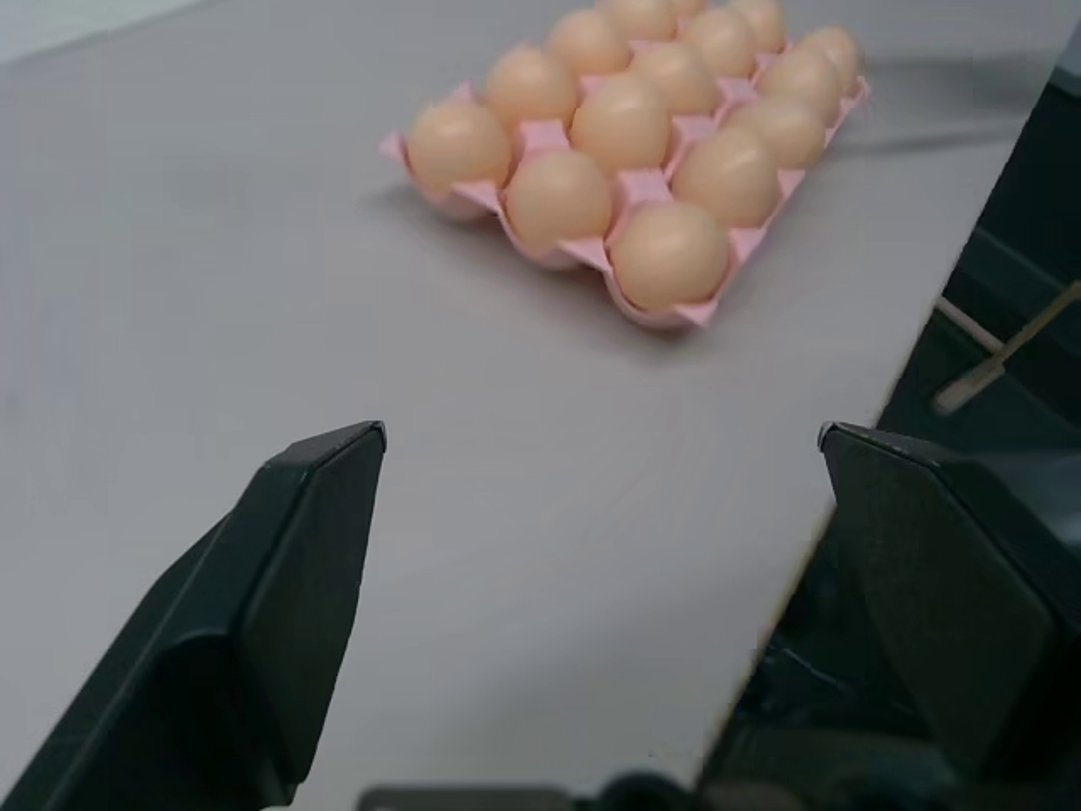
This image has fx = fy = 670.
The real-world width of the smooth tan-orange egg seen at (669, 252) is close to 4 cm.
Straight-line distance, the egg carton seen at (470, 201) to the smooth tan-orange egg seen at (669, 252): 7 cm.
